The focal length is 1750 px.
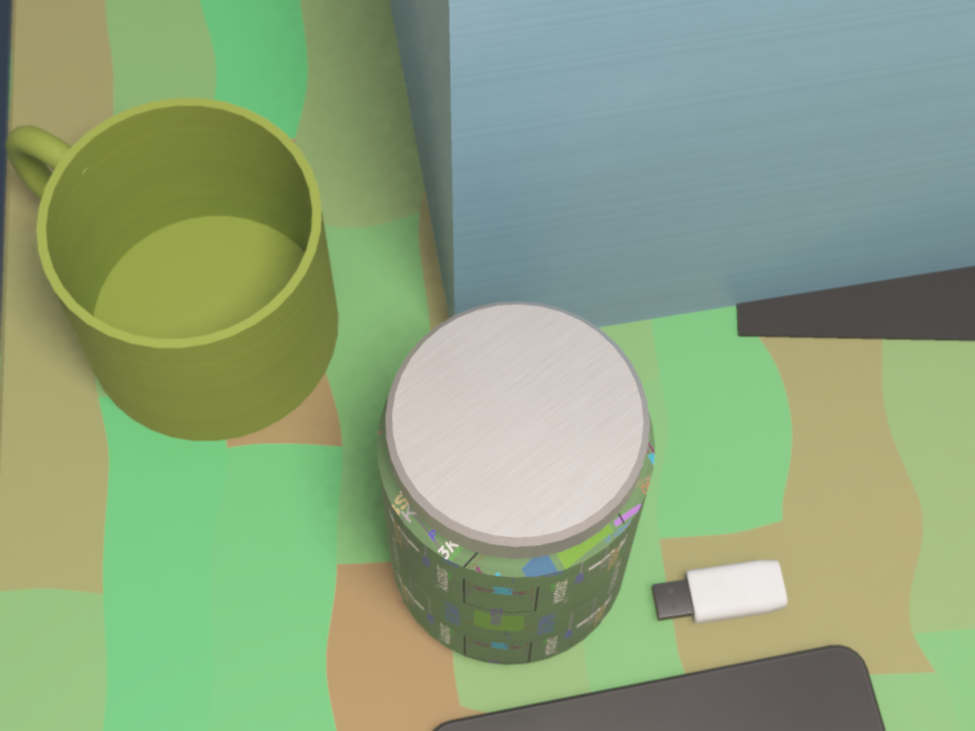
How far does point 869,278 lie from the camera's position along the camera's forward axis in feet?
2.110

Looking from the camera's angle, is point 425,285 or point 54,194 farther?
point 425,285

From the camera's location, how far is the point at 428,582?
52.8 cm

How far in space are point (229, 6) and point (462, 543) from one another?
30.0cm

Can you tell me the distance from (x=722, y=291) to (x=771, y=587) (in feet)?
0.360

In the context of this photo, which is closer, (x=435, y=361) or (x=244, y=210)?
(x=435, y=361)

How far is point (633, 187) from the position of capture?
547 mm

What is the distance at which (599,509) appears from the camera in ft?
1.571

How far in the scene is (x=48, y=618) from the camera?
1.950 feet

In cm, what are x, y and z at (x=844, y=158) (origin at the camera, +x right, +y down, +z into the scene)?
(11.3, -6.5, 55.4)

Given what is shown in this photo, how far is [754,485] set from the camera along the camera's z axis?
2.021 ft

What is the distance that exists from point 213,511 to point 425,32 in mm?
186

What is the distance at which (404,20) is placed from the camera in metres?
0.627

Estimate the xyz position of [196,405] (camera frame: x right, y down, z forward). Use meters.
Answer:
(-0.098, 0.014, 0.591)

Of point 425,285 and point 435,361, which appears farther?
point 425,285

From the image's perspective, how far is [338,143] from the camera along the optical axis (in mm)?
670

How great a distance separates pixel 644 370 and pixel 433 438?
0.164 m

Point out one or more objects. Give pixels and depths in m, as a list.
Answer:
- jar (513, 479): 0.482 m
- plug (722, 592): 0.589 m
